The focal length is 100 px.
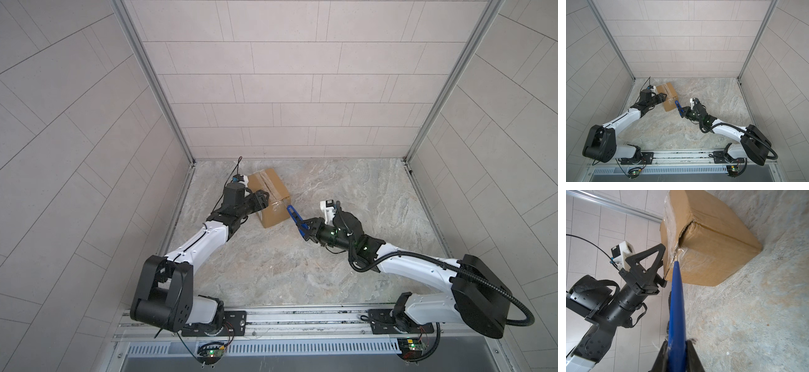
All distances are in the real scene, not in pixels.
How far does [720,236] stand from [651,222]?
0.67 meters

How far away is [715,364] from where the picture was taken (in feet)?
0.92

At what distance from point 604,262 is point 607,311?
1.564 feet

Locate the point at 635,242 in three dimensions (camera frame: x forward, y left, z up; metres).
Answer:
(0.632, 0.331, 0.228)

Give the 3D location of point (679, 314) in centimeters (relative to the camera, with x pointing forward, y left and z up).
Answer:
(8.1, 0.7, -2.6)

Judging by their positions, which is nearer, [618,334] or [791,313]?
[791,313]

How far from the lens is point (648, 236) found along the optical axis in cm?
67.1

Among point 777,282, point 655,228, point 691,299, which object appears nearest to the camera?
point 777,282

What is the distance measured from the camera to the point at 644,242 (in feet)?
2.15

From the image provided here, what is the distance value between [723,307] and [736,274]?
0.283 feet

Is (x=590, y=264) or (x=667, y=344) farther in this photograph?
(x=590, y=264)

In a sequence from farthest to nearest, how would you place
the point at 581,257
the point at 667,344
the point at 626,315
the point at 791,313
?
the point at 581,257 → the point at 626,315 → the point at 791,313 → the point at 667,344

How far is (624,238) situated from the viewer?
1.973 feet

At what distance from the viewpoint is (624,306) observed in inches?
8.33

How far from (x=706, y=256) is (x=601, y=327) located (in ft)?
0.85

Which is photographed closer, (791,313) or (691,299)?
(791,313)

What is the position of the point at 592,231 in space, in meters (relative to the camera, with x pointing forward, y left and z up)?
(0.529, 0.530, 0.259)

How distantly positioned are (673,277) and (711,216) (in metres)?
0.13

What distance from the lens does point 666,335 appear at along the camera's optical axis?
2.156ft

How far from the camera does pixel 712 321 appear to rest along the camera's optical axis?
1.011 feet

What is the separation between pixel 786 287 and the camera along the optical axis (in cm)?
18.3

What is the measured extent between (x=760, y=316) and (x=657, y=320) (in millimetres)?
575

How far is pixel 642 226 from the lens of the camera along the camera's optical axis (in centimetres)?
65.7
